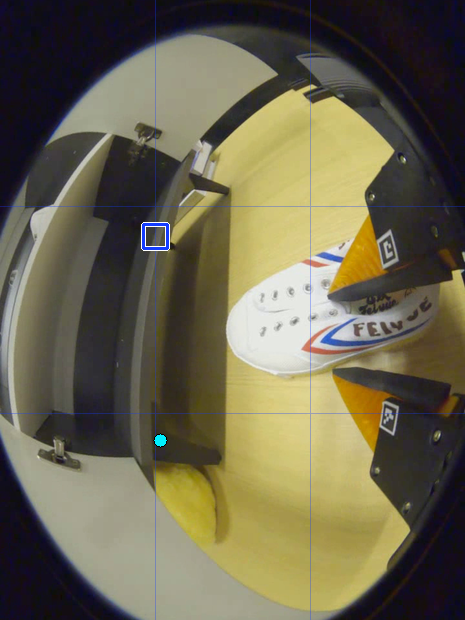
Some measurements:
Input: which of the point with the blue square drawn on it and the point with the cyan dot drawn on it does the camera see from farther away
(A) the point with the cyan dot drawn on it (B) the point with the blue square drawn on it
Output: (B)
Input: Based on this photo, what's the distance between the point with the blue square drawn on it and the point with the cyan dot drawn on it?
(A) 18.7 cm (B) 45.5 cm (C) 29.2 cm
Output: (C)
